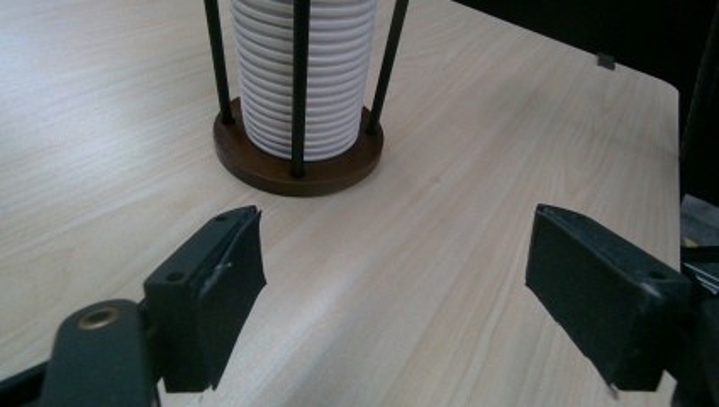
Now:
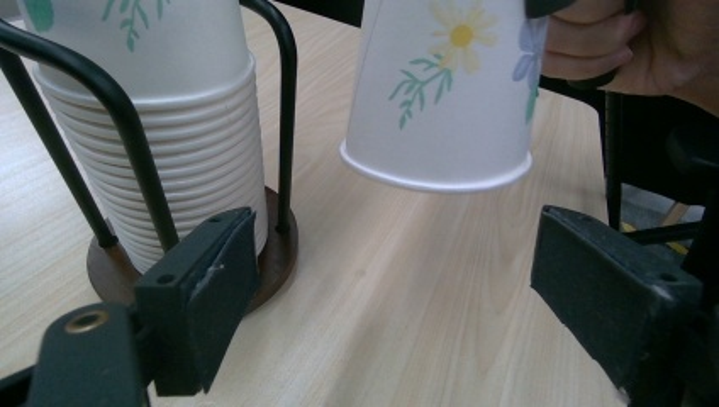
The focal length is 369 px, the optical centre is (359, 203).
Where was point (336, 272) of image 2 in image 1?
[413, 176]
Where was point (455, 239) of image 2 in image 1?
[523, 169]
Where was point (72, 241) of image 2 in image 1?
[196, 122]
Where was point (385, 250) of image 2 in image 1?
[458, 167]
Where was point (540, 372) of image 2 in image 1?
hidden
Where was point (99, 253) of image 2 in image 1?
[221, 128]
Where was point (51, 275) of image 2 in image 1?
[182, 142]
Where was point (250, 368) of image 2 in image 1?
[340, 229]
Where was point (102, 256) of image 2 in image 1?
[223, 131]
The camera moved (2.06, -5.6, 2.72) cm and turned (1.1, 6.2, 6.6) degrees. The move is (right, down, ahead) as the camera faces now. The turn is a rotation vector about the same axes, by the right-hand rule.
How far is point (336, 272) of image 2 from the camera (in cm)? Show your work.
Match in image 1: (413, 176)
Lens distortion: small
Without the rotation = (413, 176) rotated by (-1.1, -6.2, -6.6) degrees = (370, 180)
Shift in y = 180 - 272 = -92 px
Pixels from centre = 180 - 203 = -23 px
Depth = (focal length × move down - pixels from centre × move ahead) / shift = (369 × (-5.6) - (-23) × 2.72) / (-92) = (-2066.4 - (-62.56)) / (-92) = -2003.84 / (-92) = 21.8 cm
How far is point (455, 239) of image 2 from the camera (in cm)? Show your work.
Match in image 1: (523, 169)
Lens distortion: small
Without the rotation = (523, 169) rotated by (-1.1, -6.2, -6.6) degrees = (473, 162)
Shift in y = 162 - 239 = -77 px
Pixels from centre = 162 - 203 = -41 px
Depth = (focal length × move down - pixels from centre × move ahead) / shift = (369 × (-5.6) - (-41) × 2.72) / (-77) = (-2066.4 - (-111.52)) / (-77) = -1954.88 / (-77) = 25.4 cm
